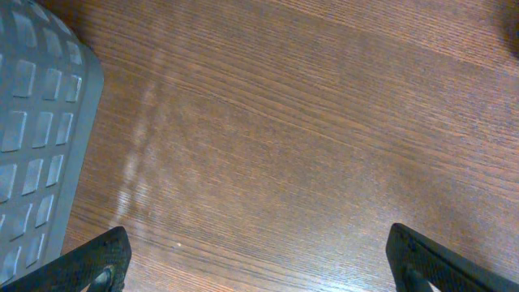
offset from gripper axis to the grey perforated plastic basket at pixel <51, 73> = 0.147 m left, 0.038 m up.
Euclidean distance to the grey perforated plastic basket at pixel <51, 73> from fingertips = 0.191 m.
